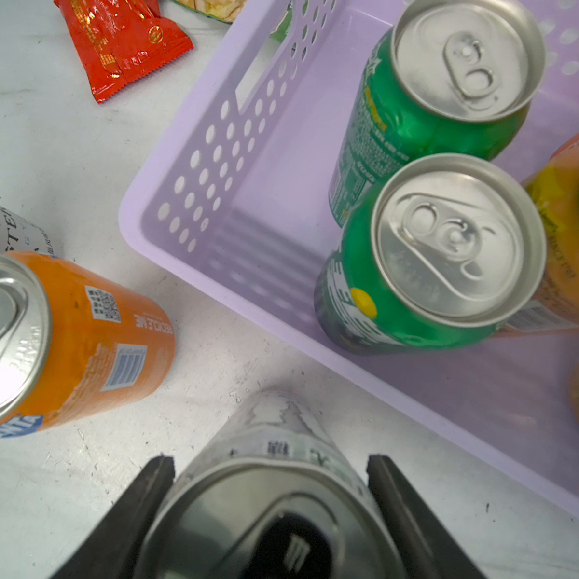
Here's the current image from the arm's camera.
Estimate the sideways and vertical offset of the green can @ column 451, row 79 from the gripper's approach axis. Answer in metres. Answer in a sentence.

It's 0.065 metres right and 0.099 metres up in the gripper's frame.

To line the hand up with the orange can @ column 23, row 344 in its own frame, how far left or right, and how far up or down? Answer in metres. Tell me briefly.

Shift 0.081 metres left and 0.026 metres up.

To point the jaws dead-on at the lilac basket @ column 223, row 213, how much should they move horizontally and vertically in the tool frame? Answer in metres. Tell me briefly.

Shift 0.036 metres left and 0.030 metres up.

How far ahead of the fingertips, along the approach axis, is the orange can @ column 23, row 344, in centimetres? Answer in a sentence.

Projected onto the approach axis, the distance from the fingertips to the orange can @ column 23, row 344 comes to 2.3 centimetres.

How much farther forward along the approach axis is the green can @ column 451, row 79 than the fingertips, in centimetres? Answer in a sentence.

The approach-axis offset between the TCP and the green can @ column 451, row 79 is 7.6 centimetres.

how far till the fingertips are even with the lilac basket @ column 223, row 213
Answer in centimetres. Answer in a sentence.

The approach depth from the fingertips to the lilac basket @ column 223, row 213 is about 16.3 centimetres.

